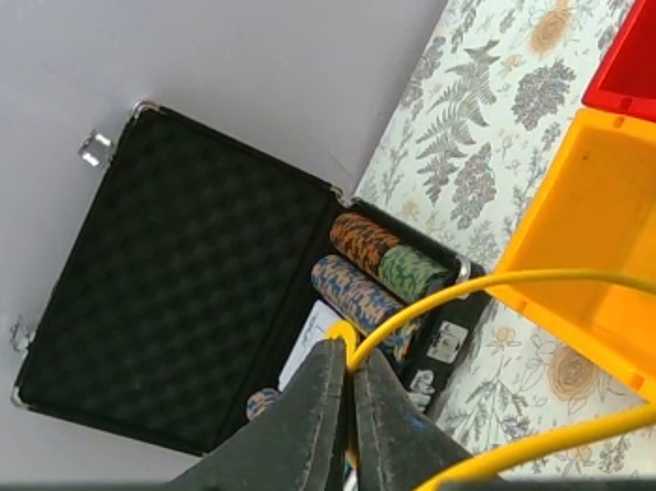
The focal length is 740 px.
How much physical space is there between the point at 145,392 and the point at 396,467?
65.5 centimetres

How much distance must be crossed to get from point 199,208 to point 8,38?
20.7 cm

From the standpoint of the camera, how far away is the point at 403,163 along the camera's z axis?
27.93 inches

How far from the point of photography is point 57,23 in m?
0.621

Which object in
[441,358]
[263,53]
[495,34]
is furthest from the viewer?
[263,53]

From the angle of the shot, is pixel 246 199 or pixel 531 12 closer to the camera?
pixel 531 12

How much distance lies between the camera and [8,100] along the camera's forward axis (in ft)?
2.044

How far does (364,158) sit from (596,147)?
1.226ft

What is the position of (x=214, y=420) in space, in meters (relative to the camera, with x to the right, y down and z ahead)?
(-0.113, 0.176, 0.736)

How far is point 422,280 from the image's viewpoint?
0.539 metres

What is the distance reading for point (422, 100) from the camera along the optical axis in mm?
722

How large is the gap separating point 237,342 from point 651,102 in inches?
18.23

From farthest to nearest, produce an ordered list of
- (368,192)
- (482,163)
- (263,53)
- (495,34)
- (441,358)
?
(368,192)
(263,53)
(495,34)
(482,163)
(441,358)

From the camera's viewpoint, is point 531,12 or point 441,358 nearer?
point 441,358

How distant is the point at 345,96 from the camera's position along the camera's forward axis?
739 millimetres

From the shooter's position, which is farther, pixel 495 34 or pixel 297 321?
pixel 297 321

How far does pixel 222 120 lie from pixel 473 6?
26.3cm

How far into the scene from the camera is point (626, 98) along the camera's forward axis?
0.385 metres

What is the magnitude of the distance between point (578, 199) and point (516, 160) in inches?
6.02

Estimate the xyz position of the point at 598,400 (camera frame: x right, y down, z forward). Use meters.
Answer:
(0.162, 0.092, 0.428)

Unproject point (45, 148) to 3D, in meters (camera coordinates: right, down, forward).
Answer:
(-0.242, -0.083, 0.644)

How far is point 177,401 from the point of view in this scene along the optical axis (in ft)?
2.348

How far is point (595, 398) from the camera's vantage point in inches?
16.97
